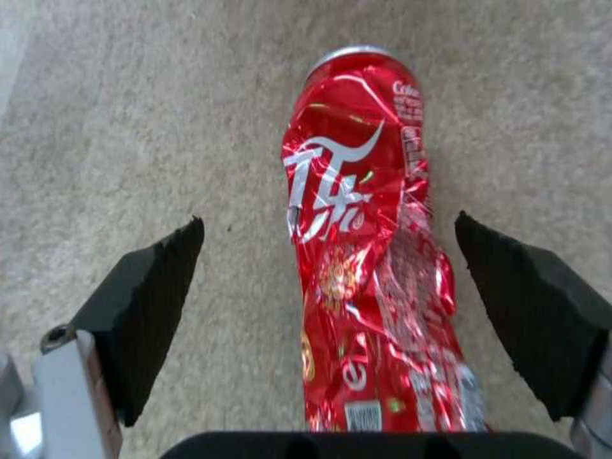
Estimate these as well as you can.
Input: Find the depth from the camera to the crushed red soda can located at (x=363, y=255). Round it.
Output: approximately 11 cm
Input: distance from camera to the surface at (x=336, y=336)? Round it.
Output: approximately 11 cm
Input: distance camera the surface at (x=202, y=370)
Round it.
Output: approximately 16 cm
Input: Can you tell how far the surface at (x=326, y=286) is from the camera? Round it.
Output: approximately 11 cm
